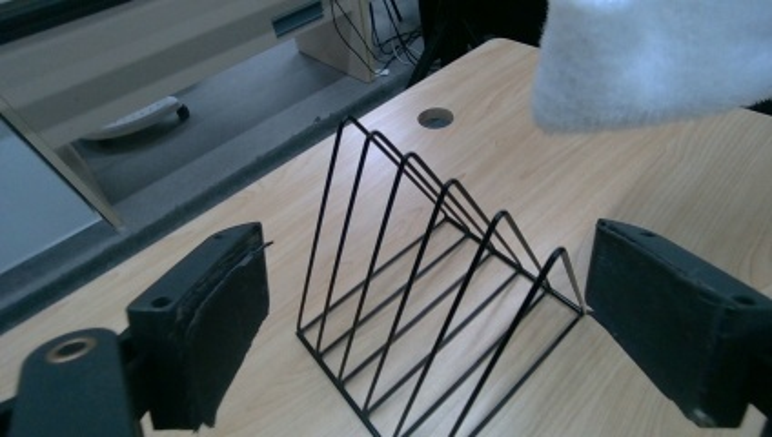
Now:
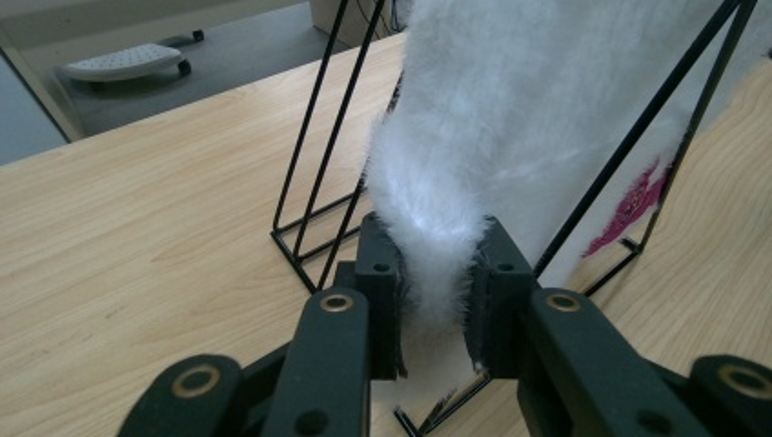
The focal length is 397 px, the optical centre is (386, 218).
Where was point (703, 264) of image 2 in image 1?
hidden
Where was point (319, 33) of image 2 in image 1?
[306, 59]
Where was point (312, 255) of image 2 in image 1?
[332, 347]
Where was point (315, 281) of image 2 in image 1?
[336, 370]
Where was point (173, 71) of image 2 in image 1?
[174, 118]
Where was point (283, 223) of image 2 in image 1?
[305, 322]
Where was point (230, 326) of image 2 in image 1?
[277, 417]
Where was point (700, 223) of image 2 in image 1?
hidden
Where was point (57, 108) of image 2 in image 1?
[77, 178]
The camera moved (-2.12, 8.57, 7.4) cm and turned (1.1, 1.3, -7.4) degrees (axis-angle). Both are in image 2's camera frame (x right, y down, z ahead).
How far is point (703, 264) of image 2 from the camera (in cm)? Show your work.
In image 1: hidden, so can't triangulate
Depth by eye ~ 25.4 cm
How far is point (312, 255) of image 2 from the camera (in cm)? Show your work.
In image 1: (332, 347)
Lens distortion: small
Corrected for the turn = (332, 347) rotated by (-1.1, -1.3, 7.4) degrees = (306, 347)
Shift in y = 347 - 255 = 92 px
Pixels from centre = 347 - 218 = 129 px
Depth = (focal length * move down - pixels from centre * move ahead) / shift = (397 * 8.57 - 129 * 7.4) / 92 = (3402.29 - 954.6) / 92 = 2447.69 / 92 = 26.6 cm
